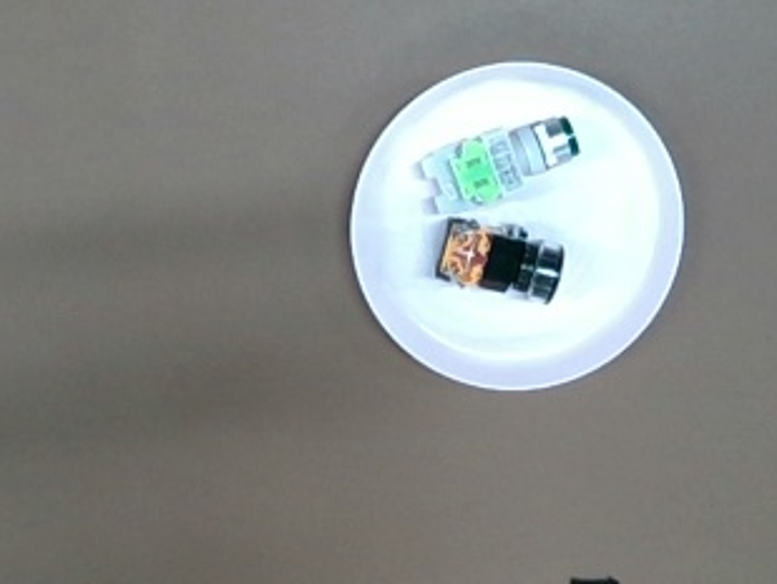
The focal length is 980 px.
Not the length, the width: how wide is the white plate near <609, 205>?
[A] 0.34 meters
[B] 0.18 meters
B

